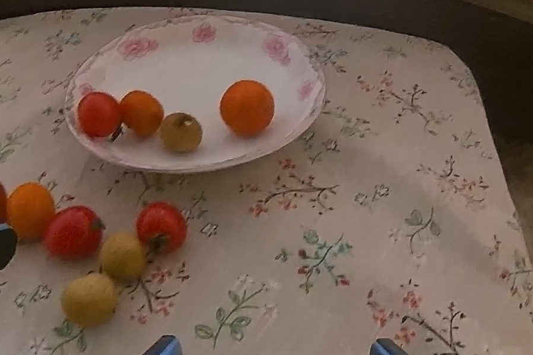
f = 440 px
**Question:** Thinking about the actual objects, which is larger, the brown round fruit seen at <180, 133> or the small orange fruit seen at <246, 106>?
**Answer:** the small orange fruit

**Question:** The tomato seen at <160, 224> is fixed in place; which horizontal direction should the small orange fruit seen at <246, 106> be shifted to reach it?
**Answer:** left

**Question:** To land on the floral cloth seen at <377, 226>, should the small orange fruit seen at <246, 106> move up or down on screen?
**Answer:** down

